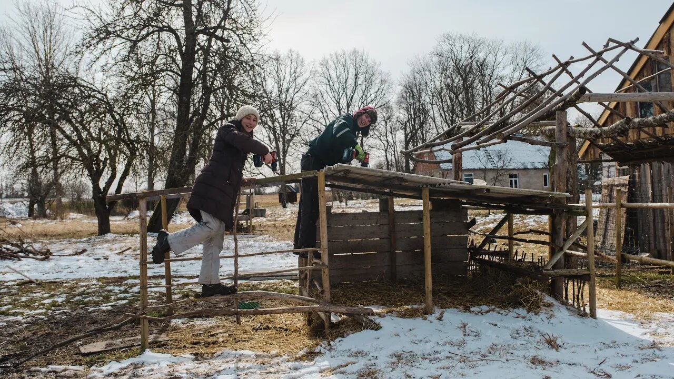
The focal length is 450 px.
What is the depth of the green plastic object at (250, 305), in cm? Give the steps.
Opposite edges: (237, 305), (260, 305)
Real size ≈ 24.1 cm
Apparent size = 260 − 237 = 23 px
Depth = focal length × real size / apparent size = 450 × 24.1 / 23 = 471.5 cm
